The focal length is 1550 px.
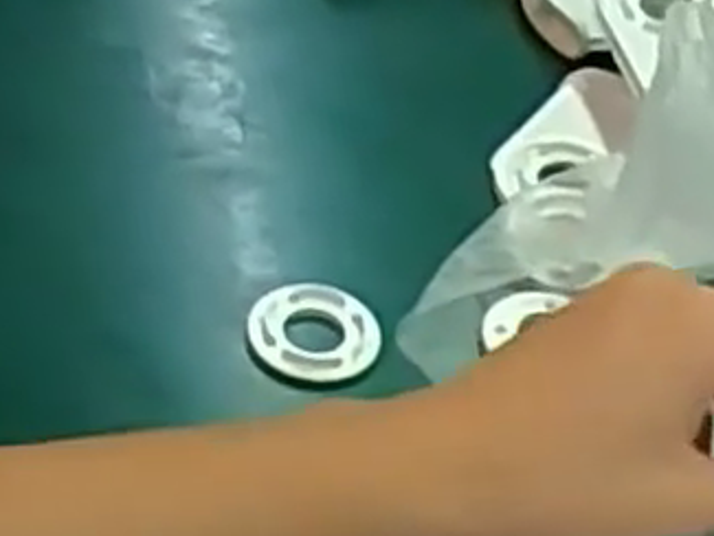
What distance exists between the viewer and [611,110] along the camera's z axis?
2.090 feet

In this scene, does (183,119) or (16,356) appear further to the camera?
(183,119)

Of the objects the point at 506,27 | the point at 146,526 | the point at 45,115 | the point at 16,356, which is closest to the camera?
the point at 146,526

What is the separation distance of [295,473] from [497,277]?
17.7cm

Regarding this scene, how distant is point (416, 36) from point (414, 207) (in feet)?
0.417

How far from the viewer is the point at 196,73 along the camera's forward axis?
0.635 metres

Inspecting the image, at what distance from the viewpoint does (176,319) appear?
0.527 metres

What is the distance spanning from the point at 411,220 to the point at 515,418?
0.188 meters

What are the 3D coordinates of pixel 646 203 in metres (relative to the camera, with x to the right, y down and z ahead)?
(0.093, -0.021, 0.513)

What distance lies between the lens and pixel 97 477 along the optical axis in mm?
391

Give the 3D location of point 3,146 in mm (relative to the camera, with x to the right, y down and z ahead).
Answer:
(-134, -46, 580)

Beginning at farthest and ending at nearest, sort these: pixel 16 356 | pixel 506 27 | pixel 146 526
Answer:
pixel 506 27 → pixel 16 356 → pixel 146 526

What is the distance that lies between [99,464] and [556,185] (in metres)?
0.260

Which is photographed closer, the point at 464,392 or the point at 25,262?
the point at 464,392

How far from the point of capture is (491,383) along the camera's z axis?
41.1 cm

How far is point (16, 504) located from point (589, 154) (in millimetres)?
309

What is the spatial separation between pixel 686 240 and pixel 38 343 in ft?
0.702

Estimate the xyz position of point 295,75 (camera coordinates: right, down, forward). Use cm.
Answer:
(-2.6, -8.0, 64.9)

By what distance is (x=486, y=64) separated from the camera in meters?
0.672

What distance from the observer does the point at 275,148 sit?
606 millimetres

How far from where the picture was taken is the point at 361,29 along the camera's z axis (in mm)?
689

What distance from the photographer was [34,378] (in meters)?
0.511

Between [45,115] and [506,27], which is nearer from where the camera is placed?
[45,115]
